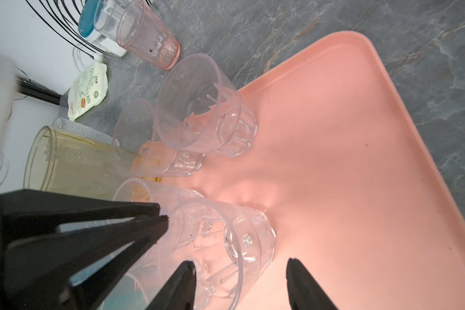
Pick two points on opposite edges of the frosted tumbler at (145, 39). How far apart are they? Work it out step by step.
True size ≈ 6.8 cm
Edge pixels: (130, 52), (163, 24)
Apparent size = √((163 − 130)² + (52 − 24)²) = 43 px
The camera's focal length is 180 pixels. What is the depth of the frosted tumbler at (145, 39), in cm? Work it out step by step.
Depth = focal length × true size ÷ apparent size = 180 × 6.8 ÷ 43 = 28.5 cm
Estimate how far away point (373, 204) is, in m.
0.159
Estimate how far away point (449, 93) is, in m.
0.147
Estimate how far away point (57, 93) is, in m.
0.705
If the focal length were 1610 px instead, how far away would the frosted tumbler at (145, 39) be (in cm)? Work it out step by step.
Depth = focal length × true size ÷ apparent size = 1610 × 6.8 ÷ 43 = 254.6 cm
